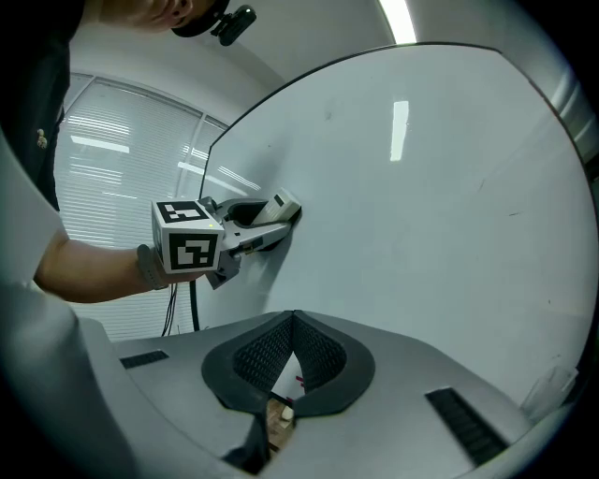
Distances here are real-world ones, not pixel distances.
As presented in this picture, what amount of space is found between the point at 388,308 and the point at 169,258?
0.881ft

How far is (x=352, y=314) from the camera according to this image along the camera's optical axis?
0.181m

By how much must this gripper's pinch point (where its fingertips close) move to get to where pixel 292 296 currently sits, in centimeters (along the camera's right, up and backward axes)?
(-0.2, -4.3, -13.0)

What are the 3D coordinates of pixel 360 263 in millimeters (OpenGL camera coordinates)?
(87, -31, -183)

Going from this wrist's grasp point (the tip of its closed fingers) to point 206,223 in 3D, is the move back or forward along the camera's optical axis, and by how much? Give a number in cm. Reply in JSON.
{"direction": "forward", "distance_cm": 3.3}

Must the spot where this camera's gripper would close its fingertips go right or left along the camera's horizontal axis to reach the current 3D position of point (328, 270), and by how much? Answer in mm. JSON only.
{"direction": "right", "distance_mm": 53}

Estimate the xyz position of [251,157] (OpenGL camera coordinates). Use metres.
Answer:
(-0.130, 0.234, -0.350)

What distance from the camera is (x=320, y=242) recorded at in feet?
0.719

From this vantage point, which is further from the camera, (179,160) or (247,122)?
(179,160)

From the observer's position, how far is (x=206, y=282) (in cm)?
41.5

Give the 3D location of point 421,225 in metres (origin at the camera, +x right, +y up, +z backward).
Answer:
(0.157, 0.019, -0.144)

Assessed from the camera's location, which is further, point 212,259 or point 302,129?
point 302,129

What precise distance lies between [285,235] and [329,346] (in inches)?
8.08

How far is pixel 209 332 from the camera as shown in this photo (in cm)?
6.2

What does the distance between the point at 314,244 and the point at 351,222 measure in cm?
6.7

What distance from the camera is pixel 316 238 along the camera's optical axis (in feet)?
0.732

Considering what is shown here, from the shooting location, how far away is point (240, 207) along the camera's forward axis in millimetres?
237

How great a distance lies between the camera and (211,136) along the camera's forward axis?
0.885 metres

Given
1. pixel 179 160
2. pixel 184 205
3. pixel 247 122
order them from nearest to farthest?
pixel 184 205 → pixel 247 122 → pixel 179 160

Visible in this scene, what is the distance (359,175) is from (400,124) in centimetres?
11.8

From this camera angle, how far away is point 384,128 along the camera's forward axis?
17.3cm

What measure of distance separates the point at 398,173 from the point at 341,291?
0.188 m

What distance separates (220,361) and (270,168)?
0.337 m

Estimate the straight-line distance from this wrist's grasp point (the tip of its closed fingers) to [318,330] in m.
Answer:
0.038

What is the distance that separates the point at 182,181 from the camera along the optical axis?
756 mm

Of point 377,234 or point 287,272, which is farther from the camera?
point 287,272

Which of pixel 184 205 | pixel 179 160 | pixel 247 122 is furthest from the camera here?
pixel 179 160
